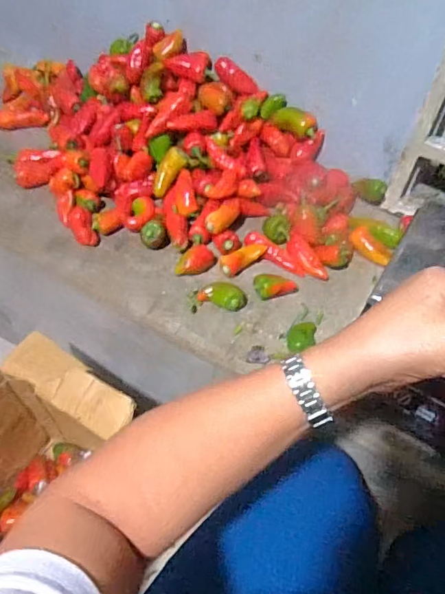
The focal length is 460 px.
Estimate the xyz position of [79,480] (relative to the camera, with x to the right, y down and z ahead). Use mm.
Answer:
(-88, 113, 287)

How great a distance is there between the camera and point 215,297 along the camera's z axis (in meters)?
0.664

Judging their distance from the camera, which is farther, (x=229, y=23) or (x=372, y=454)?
(x=229, y=23)

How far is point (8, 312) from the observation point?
974 mm

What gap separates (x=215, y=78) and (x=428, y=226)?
462 millimetres

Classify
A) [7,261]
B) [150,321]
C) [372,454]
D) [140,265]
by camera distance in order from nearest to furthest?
[372,454] < [150,321] < [140,265] < [7,261]

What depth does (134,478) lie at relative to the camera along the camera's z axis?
0.918 feet

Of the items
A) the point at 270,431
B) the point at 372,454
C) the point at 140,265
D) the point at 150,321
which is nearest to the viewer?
the point at 270,431

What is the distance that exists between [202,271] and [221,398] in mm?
425

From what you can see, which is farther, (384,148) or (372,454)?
(384,148)

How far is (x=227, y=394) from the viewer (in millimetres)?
298

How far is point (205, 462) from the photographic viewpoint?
285 millimetres

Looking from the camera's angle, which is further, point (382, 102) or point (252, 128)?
point (252, 128)

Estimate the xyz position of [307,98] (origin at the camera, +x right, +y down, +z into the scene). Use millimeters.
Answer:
(147, -340, 798)

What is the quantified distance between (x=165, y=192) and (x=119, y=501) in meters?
0.581

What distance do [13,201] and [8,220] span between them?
0.041 metres

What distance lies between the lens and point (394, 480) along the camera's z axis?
1.814ft

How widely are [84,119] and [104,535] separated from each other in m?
0.789

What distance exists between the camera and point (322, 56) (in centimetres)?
75.1

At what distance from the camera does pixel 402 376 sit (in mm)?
272

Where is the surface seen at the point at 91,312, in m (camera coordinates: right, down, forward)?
(-0.208, 0.025, 0.740)

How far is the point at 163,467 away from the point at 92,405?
0.430m

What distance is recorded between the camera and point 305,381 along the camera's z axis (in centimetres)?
28.3
